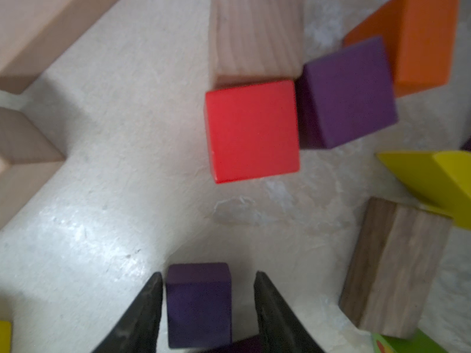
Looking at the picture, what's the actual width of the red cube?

3.1 cm

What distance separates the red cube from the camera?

6.8 cm

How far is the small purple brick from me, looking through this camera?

8.7 cm

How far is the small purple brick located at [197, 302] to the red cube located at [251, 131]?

7.2 cm

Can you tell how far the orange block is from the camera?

6.9 cm

